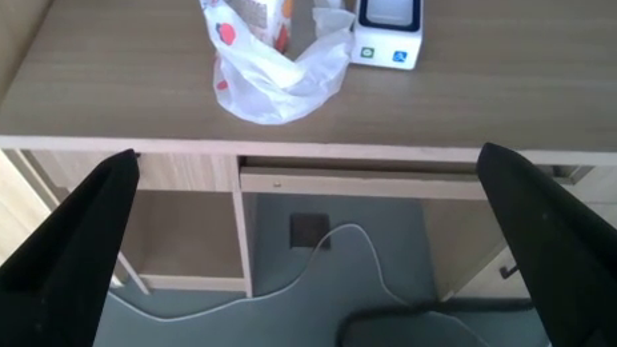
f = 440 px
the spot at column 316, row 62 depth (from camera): 51.3 cm.
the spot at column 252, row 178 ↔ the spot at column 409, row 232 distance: 77.1 cm.
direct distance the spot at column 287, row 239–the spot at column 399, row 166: 65.2 cm.
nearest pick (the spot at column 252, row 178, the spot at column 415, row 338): The spot at column 252, row 178.
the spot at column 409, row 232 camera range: 130.4 cm.
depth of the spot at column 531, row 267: 10.8 cm.
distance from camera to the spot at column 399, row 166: 66.5 cm.
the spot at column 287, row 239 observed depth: 125.5 cm.
